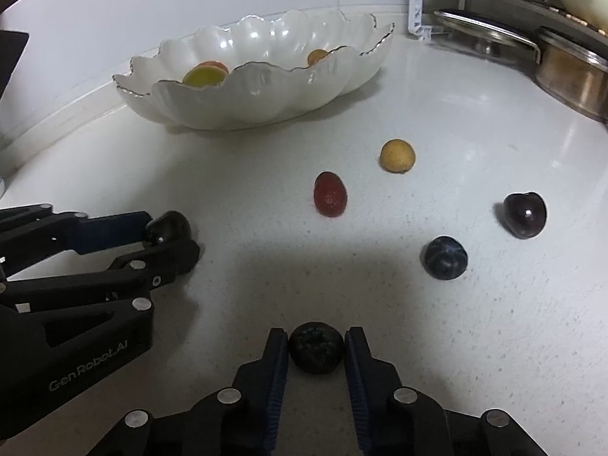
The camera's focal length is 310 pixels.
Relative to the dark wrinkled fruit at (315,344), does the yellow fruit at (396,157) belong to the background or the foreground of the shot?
the background

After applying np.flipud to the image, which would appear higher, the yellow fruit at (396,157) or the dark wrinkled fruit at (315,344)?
the dark wrinkled fruit

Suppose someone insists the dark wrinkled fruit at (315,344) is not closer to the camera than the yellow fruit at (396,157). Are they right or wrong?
wrong

